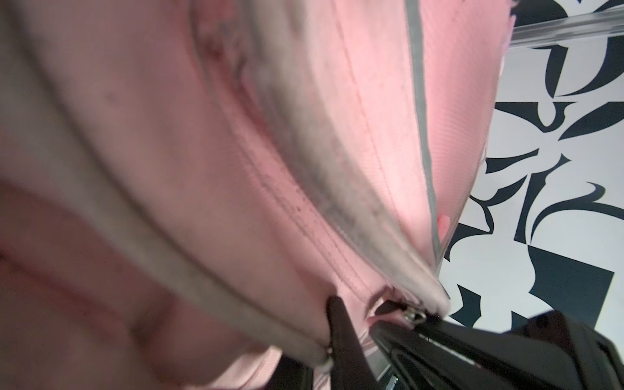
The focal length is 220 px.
Find the distance between the point at 459,329 and the camera. Use centimeters. Round it. Say it as you would aloud.

ten centimetres

Tell me the distance from the camera to the point at 472,259. Use centimeters. Round it. Say it as you would aloud.

sixty-two centimetres

Estimate the camera's range to the point at 554,185. Use centimeters. Round it. Say it as you would aloud.

fifty-one centimetres

What's the distance to the point at 556,317 from the camera position (centimeters)? Round it. Say it as you would aloud.

eleven centimetres

Which is further into the scene, the point at 570,187 or the point at 460,247?

the point at 460,247

Tell me how far it is between the point at 554,185 and the point at 460,247. Use centimeters. Round it. Say it as you would aloud.

twenty-five centimetres

